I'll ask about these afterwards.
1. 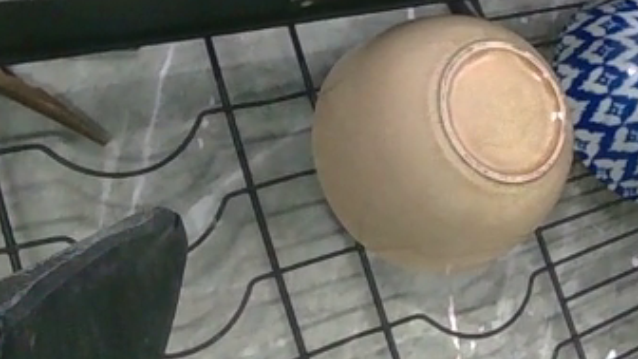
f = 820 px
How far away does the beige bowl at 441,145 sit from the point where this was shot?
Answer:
about 12.1 inches
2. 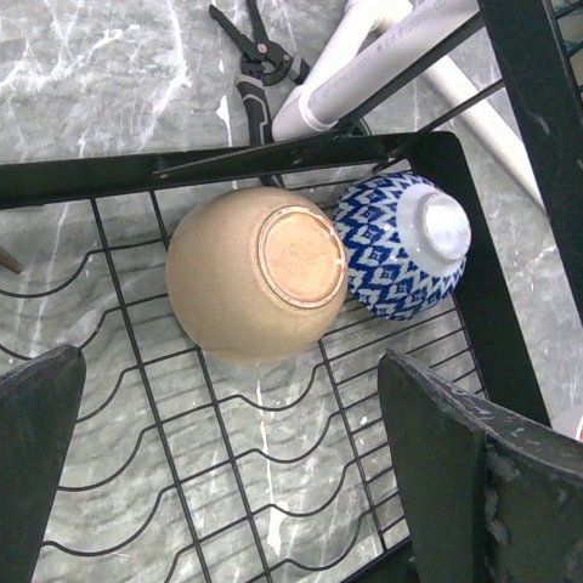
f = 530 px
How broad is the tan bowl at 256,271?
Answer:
about 4.2 inches
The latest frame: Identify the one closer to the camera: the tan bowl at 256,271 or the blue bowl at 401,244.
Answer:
the tan bowl
